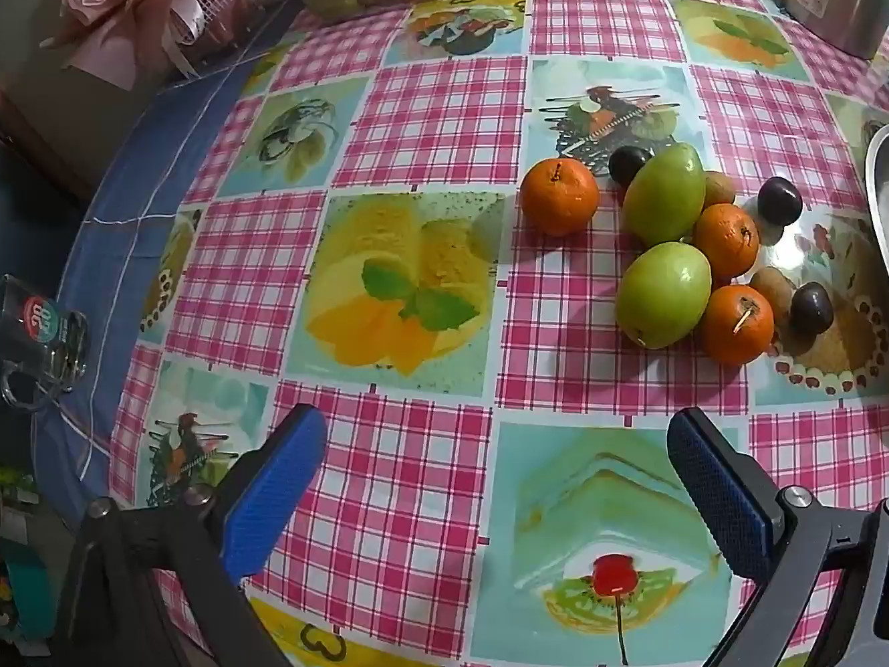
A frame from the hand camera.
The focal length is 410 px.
I'm wondering whether the orange seen at (559, 191) is less wide than 80 millimeters. Yes.
depth from camera for the orange seen at (559, 191)
Report lengths in mm. 191 millimeters.
What depth would a depth sensor at the camera report for the green apple seen at (662, 294) in mm? 159 millimeters.
